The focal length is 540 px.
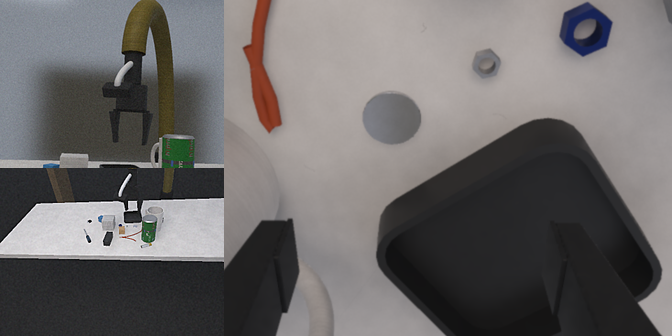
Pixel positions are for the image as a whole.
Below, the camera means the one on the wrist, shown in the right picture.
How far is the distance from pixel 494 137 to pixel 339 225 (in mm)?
84

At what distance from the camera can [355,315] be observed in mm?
283

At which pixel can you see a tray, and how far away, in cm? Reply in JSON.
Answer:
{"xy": [504, 238], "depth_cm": 25.6}

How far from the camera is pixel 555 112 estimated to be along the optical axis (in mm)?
225

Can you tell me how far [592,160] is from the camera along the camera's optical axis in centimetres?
21.3

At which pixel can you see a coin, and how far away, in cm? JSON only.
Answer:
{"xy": [392, 117], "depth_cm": 22.0}

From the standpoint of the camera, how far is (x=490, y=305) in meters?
0.280

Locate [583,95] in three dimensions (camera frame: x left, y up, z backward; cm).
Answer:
(-5.5, 2.9, -22.1)

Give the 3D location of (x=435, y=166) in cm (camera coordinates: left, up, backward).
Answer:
(0.6, 0.1, -23.6)

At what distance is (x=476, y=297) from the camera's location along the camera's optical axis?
27.6cm

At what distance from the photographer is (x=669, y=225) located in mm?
260

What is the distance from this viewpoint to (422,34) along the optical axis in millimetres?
204

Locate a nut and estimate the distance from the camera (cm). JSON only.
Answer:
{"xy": [486, 71], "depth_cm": 21.0}

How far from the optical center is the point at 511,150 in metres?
0.217

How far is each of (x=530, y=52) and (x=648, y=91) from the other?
5.3 cm
